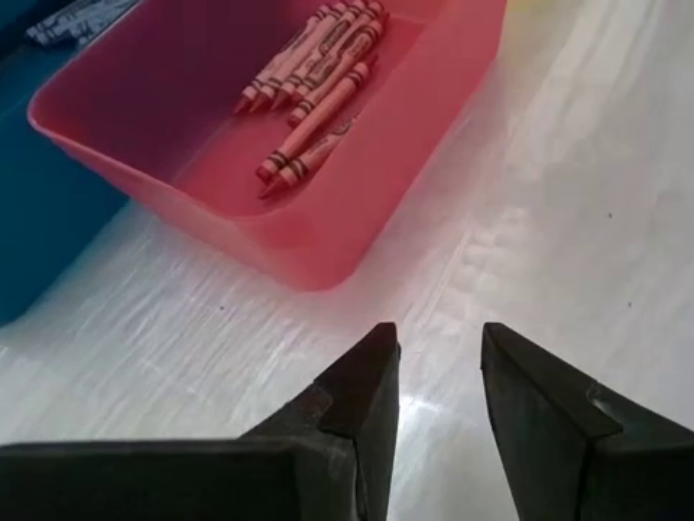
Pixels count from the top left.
Question: How far left/right, up/down and in/out from the fingertips is the pink tray at pixel (133, 106)?
Answer: 12 centimetres left, 5 centimetres up and 11 centimetres forward from the fingertips.

